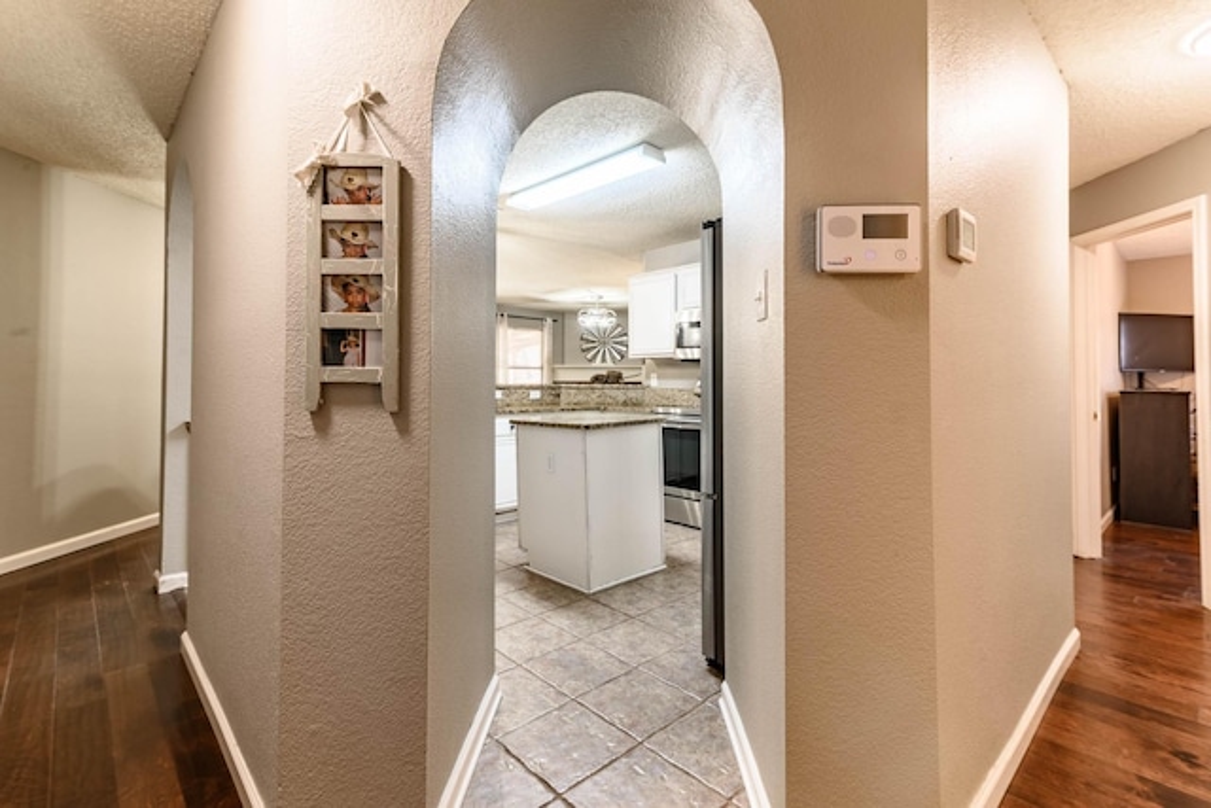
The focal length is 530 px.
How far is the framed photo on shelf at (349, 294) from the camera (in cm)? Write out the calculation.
Endpoints: (323, 294), (381, 294)
Real size ~ 13.2 cm
Apparent size = 381 - 323 = 58 px
Depth = focal length * real size / apparent size = 530 * 13.2 / 58 = 120.6 cm
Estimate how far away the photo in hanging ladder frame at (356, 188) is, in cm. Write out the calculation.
Endpoints: (324, 186), (382, 186)
Real size ~ 13.1 cm
Apparent size = 382 - 324 = 58 px
Depth = focal length * real size / apparent size = 530 * 13.1 / 58 = 119.7 cm
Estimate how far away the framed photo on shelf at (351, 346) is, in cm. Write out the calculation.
Endpoints: (321, 348), (382, 348)
Real size ~ 13.7 cm
Apparent size = 382 - 321 = 61 px
Depth = focal length * real size / apparent size = 530 * 13.7 / 61 = 119.0 cm
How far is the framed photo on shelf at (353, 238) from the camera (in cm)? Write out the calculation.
Endpoints: (325, 242), (381, 242)
Real size ~ 12.7 cm
Apparent size = 381 - 325 = 56 px
Depth = focal length * real size / apparent size = 530 * 12.7 / 56 = 120.2 cm
